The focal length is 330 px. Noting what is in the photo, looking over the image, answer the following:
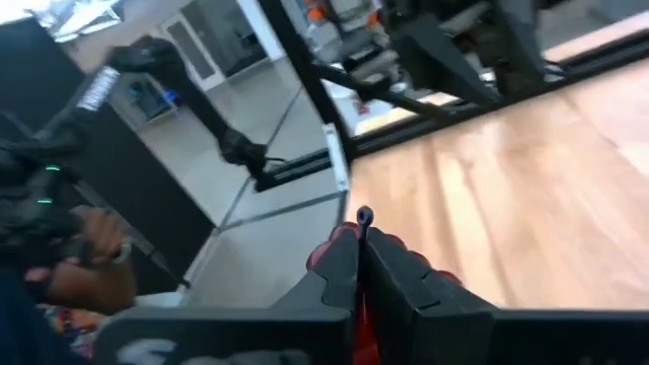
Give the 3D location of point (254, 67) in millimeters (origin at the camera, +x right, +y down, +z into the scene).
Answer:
(-1216, -1964, 5508)

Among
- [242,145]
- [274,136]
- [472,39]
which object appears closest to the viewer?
[472,39]

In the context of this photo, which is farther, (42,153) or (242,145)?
(242,145)

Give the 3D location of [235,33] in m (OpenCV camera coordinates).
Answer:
(-1.406, -2.333, 5.067)

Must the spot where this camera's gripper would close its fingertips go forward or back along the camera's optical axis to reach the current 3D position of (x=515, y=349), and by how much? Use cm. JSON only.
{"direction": "back", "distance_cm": 7.4}

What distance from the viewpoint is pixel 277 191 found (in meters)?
2.65

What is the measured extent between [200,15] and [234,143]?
497.2 centimetres

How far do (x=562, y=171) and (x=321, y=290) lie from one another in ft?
1.71

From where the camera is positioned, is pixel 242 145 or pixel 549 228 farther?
pixel 242 145

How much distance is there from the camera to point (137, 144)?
7.121ft

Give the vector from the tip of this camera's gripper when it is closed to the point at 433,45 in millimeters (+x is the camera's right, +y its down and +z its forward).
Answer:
(60, -110, 105)

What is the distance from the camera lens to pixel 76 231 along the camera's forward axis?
0.49 metres

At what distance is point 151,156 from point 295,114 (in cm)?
187.9

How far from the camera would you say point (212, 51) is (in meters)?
5.09

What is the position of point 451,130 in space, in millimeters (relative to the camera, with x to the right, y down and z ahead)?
(257, -110, 669)

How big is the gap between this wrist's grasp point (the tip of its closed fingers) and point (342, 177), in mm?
587

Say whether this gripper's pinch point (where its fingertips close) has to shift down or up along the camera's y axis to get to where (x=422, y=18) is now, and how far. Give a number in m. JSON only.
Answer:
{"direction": "up", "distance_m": 0.128}

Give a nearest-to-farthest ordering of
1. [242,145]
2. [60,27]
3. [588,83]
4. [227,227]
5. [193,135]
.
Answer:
1. [588,83]
2. [242,145]
3. [227,227]
4. [60,27]
5. [193,135]

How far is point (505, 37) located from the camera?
8.39 inches

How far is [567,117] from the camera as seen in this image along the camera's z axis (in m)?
0.54

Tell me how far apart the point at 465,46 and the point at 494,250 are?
0.28m

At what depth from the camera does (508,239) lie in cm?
42.0

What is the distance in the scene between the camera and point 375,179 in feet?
2.17

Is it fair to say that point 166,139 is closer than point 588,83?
No

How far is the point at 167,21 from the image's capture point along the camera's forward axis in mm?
4708

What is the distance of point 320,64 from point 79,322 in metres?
1.62

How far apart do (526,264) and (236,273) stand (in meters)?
1.92
